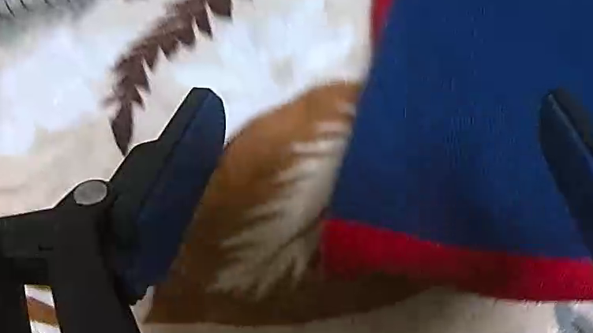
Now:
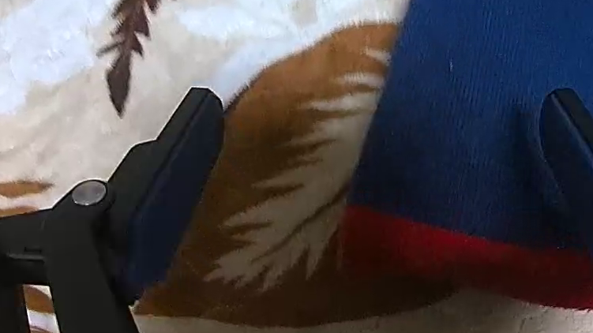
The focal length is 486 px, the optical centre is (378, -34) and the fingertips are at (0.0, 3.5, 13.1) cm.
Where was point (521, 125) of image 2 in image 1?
[476, 158]
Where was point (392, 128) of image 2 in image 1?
[363, 160]
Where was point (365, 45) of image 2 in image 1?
[335, 100]
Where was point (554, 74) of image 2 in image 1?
[503, 119]
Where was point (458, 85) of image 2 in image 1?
[420, 126]
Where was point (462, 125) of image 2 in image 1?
[425, 157]
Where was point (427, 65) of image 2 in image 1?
[391, 111]
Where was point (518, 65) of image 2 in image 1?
[471, 111]
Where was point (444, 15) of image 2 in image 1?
[404, 71]
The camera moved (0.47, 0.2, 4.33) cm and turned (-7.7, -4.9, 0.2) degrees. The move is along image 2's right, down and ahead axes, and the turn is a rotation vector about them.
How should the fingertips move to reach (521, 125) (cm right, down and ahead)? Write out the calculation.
Match in image 1: (476, 158)
Lens distortion: too large to triangulate
Depth by eye ≈ 13.4 cm
Right of the camera ≈ 4.2 cm
Down from the camera ≈ 4.7 cm
Offset = (right, down, depth) - fingertips = (4.2, 4.7, 13.4) - (0.0, 3.5, 13.1) = (4.2, 1.2, 0.3) cm
Between the fingers? maybe
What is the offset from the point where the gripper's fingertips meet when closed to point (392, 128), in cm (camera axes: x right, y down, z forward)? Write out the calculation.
Match in image 1: (363, 160)
Lens distortion: too large to triangulate
Depth by eye ≈ 13.6 cm
Right of the camera ≈ 0.4 cm
Down from the camera ≈ 4.7 cm
Offset = (right, down, depth) - fingertips = (0.4, 4.7, 13.6) - (0.0, 3.5, 13.1) = (0.4, 1.2, 0.5) cm
Between the fingers? maybe
